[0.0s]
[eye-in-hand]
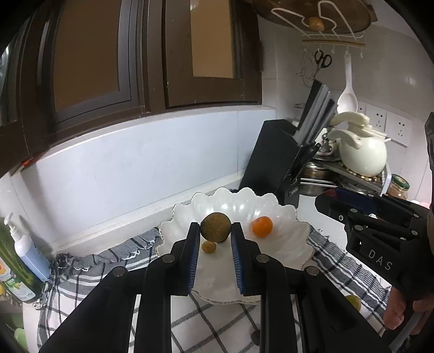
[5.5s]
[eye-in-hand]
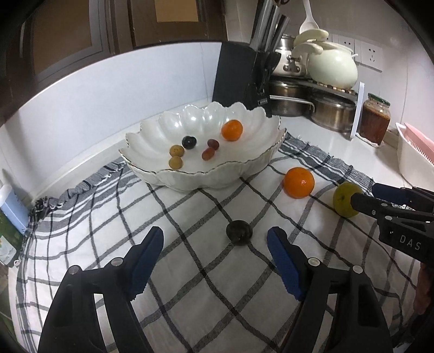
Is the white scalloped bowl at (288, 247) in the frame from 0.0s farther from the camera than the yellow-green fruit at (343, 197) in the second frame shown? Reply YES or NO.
YES

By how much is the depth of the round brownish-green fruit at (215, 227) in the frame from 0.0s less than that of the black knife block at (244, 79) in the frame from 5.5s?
8.0 in

